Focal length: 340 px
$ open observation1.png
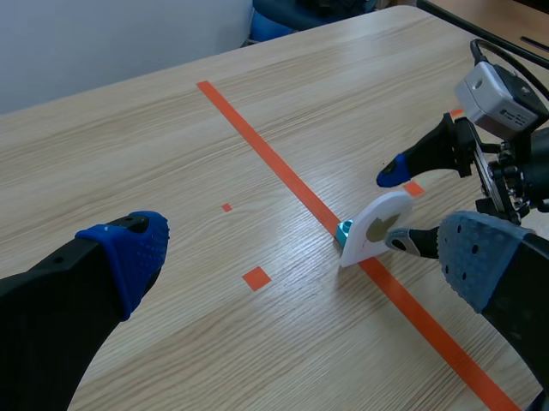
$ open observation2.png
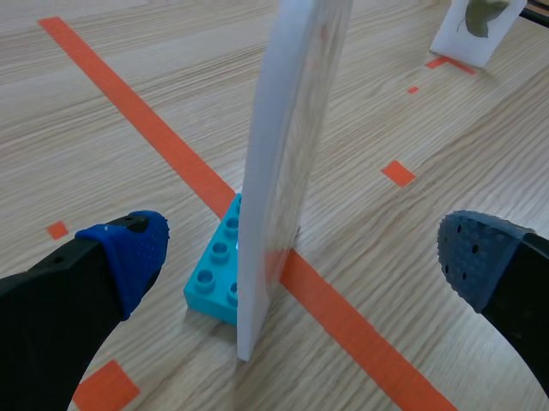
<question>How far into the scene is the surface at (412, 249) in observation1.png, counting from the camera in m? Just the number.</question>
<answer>0.275</answer>
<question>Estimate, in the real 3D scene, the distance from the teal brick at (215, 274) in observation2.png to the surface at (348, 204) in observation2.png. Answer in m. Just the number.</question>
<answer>0.103</answer>
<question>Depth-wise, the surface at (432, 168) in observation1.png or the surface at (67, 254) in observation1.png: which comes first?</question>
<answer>surface at (67, 254) in observation1.png</answer>
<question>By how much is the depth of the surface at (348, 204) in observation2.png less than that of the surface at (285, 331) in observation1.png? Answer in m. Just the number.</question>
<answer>0.069</answer>
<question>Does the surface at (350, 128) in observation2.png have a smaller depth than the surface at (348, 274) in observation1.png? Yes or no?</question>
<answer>yes</answer>
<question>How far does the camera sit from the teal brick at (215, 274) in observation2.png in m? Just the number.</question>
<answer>0.156</answer>
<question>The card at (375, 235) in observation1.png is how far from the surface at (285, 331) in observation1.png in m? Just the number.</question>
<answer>0.117</answer>
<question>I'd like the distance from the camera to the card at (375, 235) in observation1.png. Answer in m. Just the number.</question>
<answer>0.307</answer>
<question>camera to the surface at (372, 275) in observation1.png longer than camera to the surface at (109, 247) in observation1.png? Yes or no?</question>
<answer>yes</answer>
